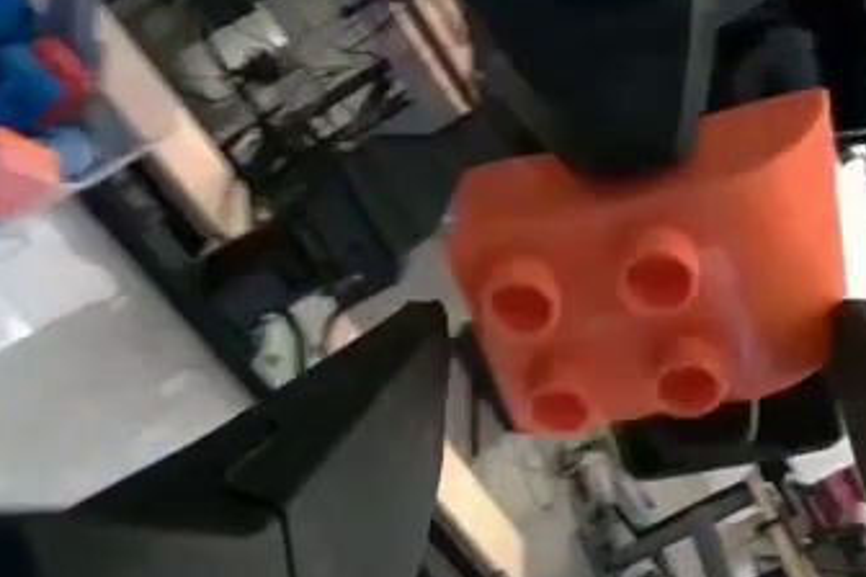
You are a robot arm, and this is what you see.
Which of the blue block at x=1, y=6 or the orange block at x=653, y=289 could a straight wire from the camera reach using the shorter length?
The orange block
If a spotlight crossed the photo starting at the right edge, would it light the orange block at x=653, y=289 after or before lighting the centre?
Before
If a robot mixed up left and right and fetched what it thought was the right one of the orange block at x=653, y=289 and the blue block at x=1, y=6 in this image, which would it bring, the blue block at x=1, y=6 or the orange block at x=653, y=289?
The blue block
